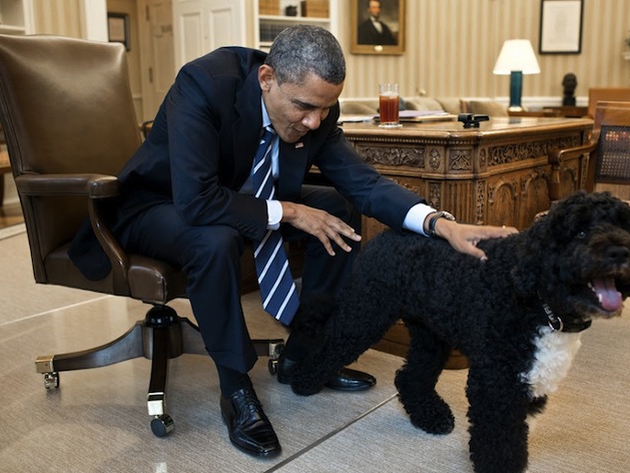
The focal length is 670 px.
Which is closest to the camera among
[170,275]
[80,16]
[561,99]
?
[170,275]

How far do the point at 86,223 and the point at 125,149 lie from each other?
42 centimetres

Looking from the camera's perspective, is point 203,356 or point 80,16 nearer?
point 203,356

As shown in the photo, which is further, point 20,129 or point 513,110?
point 513,110

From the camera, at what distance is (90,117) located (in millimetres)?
2225

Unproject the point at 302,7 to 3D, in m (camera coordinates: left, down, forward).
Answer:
(0.12, -2.27, 6.62)

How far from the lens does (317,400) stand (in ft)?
7.04

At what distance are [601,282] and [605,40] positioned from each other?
24.8 ft

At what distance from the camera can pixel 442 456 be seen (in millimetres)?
1798

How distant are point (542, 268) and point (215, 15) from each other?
5277mm

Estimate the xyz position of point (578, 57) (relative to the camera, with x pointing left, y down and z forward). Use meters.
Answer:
(-3.20, -2.17, 8.04)

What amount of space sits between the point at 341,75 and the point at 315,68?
0.08 m

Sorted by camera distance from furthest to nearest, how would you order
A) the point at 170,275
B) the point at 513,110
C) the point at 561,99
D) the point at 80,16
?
the point at 561,99, the point at 513,110, the point at 80,16, the point at 170,275

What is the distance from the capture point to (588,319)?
142 cm

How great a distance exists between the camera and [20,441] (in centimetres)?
192

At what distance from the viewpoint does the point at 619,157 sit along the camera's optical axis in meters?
2.92

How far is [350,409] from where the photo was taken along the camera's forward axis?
2076 millimetres

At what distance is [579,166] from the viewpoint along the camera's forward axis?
124 inches

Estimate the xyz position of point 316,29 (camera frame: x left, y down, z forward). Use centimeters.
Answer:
(0, -55, 179)

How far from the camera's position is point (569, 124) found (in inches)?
114

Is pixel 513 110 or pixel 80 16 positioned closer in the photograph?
pixel 80 16

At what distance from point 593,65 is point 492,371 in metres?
7.50

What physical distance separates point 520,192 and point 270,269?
3.89 feet
